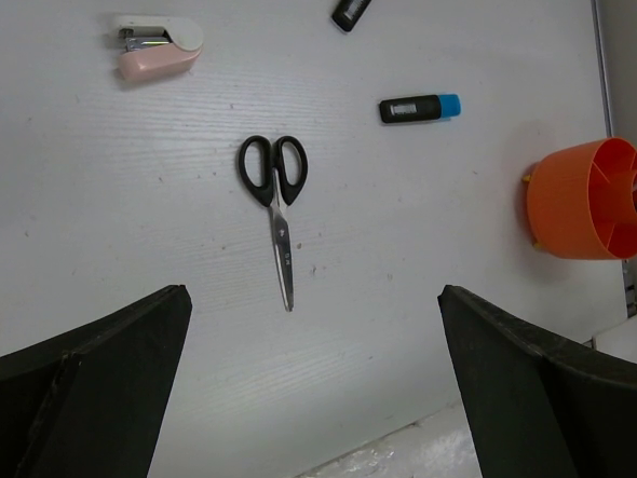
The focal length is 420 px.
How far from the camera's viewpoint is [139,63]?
0.312 m

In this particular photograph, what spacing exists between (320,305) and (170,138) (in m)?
0.195

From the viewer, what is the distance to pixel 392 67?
45.3cm

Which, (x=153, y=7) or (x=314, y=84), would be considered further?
(x=314, y=84)

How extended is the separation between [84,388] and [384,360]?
372 mm

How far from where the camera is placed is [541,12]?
1.929 feet

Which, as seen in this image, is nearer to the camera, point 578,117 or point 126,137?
point 126,137

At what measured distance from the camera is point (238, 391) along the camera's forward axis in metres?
0.356

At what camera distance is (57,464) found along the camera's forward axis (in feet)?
0.263

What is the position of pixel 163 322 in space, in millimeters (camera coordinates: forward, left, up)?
(129, 47, -25)

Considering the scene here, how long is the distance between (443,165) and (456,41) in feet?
0.510

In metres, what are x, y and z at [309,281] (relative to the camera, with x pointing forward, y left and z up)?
(0.393, 0.008, -0.039)

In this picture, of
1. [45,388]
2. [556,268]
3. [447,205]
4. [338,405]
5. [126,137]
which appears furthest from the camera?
[556,268]

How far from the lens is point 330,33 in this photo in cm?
41.8

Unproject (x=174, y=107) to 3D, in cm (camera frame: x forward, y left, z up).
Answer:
(34.4, 11.6, 10.6)

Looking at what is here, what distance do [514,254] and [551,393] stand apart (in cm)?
50.4

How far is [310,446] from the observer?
384 millimetres

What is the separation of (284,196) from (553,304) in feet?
1.377

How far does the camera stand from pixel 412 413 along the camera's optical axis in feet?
1.452

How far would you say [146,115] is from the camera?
333mm

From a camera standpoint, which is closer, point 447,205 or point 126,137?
point 126,137

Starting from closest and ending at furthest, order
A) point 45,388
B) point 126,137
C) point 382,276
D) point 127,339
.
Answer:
point 45,388, point 127,339, point 126,137, point 382,276

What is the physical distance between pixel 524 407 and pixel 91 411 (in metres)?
0.093
